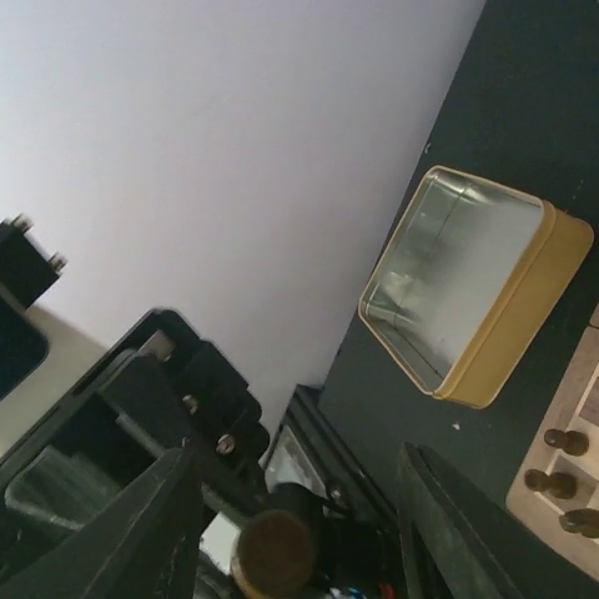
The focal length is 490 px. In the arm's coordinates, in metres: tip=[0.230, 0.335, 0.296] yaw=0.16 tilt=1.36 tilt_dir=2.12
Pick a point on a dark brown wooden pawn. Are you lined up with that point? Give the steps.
Dark brown wooden pawn: pixel (570, 442)
Where the gripper would land if lowered straight down: right of the picture
Offset right in the picture ≈ -0.094 m
Offset up in the picture ≈ 0.091 m
Picture right, in the arm's axes = (cos(yaw), sin(yaw)) = (cos(0.16), sin(0.16)) = (0.987, 0.159)
Picture up, in the arm's axes = (-sin(yaw), cos(yaw)) = (-0.159, 0.987)
Move = offset right × picture right + offset up × picture up = -0.094 × (0.987, 0.159) + 0.091 × (-0.159, 0.987) = (-0.107, 0.075) m
Goal = tip + move = (0.230, 0.335) + (-0.107, 0.075) = (0.123, 0.410) m
Distance to move = √((-0.107)² + 0.075²) = 0.131 m
Lined up (within 0.02 m)? 0.131 ≥ 0.02, so no
